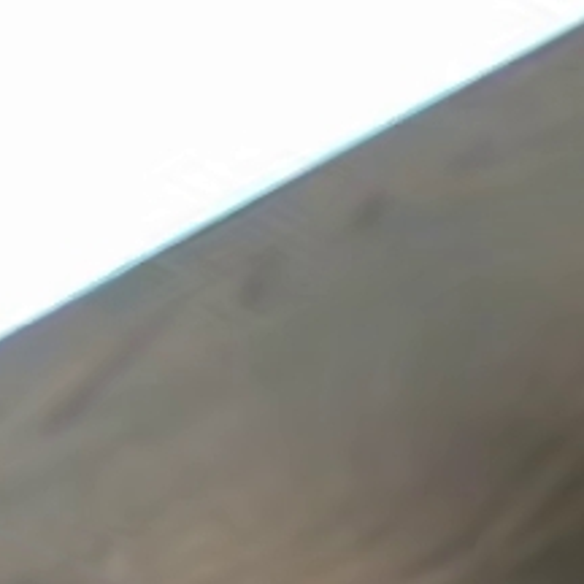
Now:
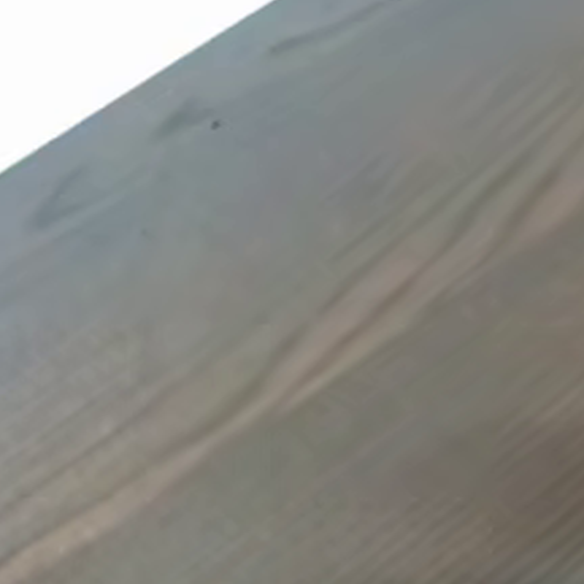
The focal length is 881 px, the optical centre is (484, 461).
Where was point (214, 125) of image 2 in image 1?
[403, 237]
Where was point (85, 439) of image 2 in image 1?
[325, 547]
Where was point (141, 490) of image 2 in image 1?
out of view
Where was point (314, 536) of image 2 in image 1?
out of view
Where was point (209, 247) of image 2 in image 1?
[413, 377]
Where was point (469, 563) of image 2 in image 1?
out of view
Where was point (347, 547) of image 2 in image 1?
out of view
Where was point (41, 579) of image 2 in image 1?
out of view
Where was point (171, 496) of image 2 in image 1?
out of view
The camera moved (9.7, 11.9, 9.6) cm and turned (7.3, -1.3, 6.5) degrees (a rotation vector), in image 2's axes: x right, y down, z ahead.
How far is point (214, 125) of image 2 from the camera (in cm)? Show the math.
Match in image 1: (403, 237)
Lens distortion: small
Without the rotation = (403, 237) rotated by (-7.3, 1.3, -6.5) degrees = (407, 363)
Disparity in y = 363 − 125 = 238 px
Pixels from centre = 363 − 461 = -98 px
Depth = (focal length × move down − pixels from centre × move ahead) ÷ disparity = (881 × 11.9 − (-98) × 9.6) ÷ 238 = (10483.9 − (-940.8)) ÷ 238 = 11424.7 ÷ 238 = 48.0 cm
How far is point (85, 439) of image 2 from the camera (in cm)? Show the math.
Match in image 1: (325, 547)
Lens distortion: small
Without the rotation = (325, 547) rotated by (-7.3, 1.3, -6.5) degrees = (360, 678)
Disparity in x = 360 − 85 = 275 px
Pixels from centre = 360 − 484 = -124 px
Depth = (focal length × move right − pixels from centre × move ahead) ÷ disparity = (881 × 9.7 − (-124) × 9.6) ÷ 275 = (8545.7 − (-1190.4)) ÷ 275 = 9736.1 ÷ 275 = 35.4 cm
